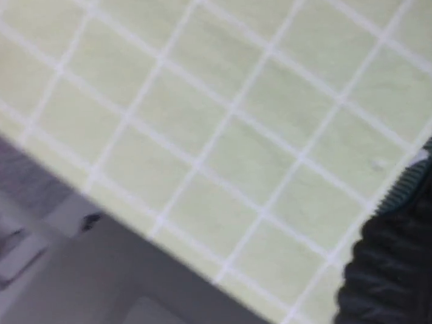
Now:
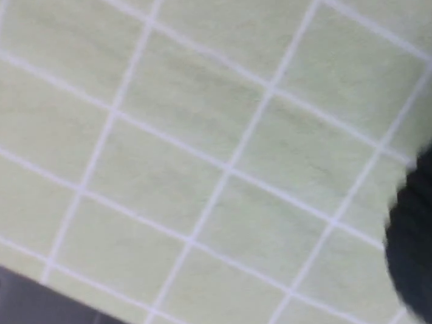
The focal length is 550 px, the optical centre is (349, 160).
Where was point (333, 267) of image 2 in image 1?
[300, 197]
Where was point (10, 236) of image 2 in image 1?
[71, 147]
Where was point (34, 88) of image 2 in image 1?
[113, 37]
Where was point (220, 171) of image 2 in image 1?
[225, 110]
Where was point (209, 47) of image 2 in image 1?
[232, 17]
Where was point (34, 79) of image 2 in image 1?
[114, 31]
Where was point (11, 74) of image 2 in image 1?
[100, 26]
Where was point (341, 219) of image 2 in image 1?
[307, 155]
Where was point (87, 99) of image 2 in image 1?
[145, 47]
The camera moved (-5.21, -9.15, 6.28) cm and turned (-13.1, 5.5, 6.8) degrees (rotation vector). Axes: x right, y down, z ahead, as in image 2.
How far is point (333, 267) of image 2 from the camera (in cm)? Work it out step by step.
In image 1: (300, 197)
Lens distortion: small
Corrected for the turn = (300, 197) rotated by (13.1, -5.5, -6.8) degrees = (243, 79)
Disparity in y = 79 − 267 = -188 px
Pixels from centre = 79 − 160 = -81 px
Depth = (focal length × move down − pixels from centre × move ahead) ÷ disparity = (550 × (-9.15) − (-81) × 6.28) ÷ (-188) = (-5032.5 − (-508.68)) ÷ (-188) = -4523.82 ÷ (-188) = 24.1 cm
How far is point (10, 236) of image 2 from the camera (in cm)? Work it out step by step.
In image 1: (71, 147)
Lens distortion: small
Corrected for the turn = (71, 147) rotated by (13.1, -5.5, -6.8) degrees = (-15, 54)
Disparity in y = 54 − 236 = -182 px
Pixels from centre = 54 − 160 = -106 px
Depth = (focal length × move down − pixels from centre × move ahead) ÷ disparity = (550 × (-9.15) − (-106) × 6.28) ÷ (-182) = (-5032.5 − (-665.68)) ÷ (-182) = -4366.82 ÷ (-182) = 24.0 cm
